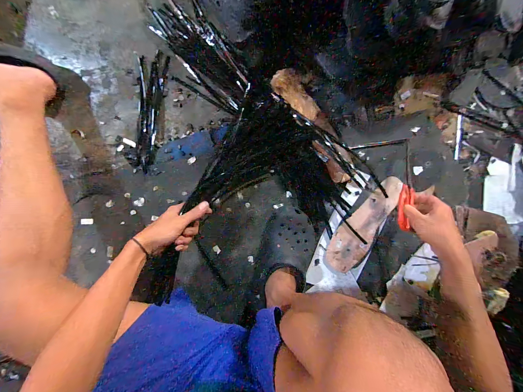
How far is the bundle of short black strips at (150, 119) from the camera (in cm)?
50.7
